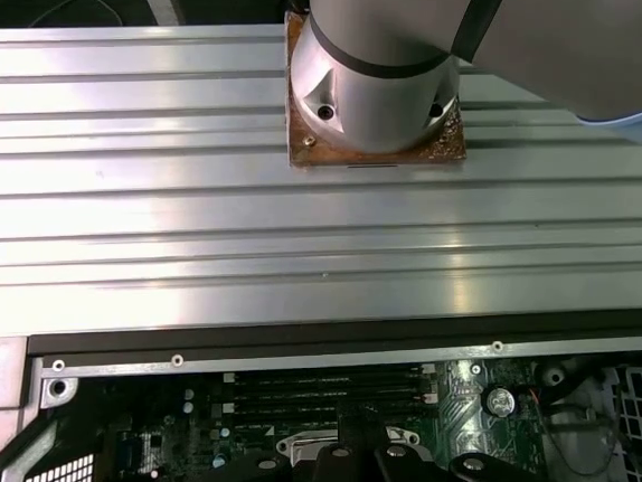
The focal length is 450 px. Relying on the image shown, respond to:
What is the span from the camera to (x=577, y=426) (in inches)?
13.13

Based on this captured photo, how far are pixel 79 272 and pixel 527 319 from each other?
1.130 feet

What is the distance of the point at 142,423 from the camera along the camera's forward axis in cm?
31.7

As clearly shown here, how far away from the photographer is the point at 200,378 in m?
0.327

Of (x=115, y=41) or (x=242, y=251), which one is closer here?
(x=242, y=251)

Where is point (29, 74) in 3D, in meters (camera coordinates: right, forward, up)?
(-0.278, 0.424, 0.159)

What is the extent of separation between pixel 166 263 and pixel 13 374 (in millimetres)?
195

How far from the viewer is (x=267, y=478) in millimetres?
100

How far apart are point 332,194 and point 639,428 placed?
11.41 inches

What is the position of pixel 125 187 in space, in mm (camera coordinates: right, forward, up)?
(-172, 393, 47)

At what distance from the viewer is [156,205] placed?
0.388 m

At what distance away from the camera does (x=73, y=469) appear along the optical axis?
0.832ft

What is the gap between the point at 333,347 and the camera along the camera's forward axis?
0.621 feet

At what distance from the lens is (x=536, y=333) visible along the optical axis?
0.626 feet

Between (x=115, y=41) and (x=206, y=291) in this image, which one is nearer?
(x=206, y=291)

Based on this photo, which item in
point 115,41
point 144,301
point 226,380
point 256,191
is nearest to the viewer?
point 226,380

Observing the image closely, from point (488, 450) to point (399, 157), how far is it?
9.63 inches

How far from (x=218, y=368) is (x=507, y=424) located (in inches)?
9.43

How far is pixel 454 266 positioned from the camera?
378mm

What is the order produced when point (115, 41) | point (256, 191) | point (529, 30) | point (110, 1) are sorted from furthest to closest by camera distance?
point (110, 1) > point (115, 41) > point (256, 191) > point (529, 30)

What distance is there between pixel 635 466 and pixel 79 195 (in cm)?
48.8

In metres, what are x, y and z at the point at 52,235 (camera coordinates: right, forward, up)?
(-0.231, 0.381, 0.005)

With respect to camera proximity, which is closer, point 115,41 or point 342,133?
point 342,133
